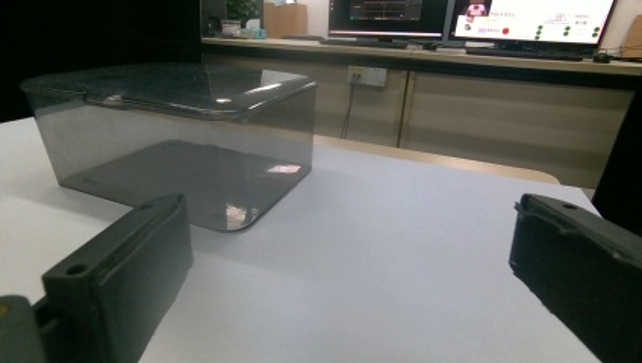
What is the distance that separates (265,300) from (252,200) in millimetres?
89

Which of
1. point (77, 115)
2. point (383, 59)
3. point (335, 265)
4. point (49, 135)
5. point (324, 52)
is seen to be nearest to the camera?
point (335, 265)

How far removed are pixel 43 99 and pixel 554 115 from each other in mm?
1541

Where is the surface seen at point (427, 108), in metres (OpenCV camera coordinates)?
(0.474, -0.322, 1.451)

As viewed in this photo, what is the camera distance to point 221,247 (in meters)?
0.252

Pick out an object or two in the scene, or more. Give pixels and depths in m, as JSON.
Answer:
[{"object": "wooden counter", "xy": [485, 91], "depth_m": 1.340}]

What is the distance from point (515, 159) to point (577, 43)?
55.3 cm

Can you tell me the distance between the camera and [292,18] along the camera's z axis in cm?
365.6

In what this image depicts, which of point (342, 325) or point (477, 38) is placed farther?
point (477, 38)

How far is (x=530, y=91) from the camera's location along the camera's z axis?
1.278m

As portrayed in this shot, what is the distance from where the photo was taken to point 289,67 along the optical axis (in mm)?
1569

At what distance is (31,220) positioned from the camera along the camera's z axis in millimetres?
274

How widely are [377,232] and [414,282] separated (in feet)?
0.199

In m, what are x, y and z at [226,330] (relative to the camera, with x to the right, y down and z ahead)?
(-0.053, 0.085, 0.185)

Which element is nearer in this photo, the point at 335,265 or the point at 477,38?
the point at 335,265

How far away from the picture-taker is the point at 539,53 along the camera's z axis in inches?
54.22

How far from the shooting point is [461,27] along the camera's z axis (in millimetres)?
1537

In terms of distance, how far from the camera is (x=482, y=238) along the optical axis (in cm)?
27.1
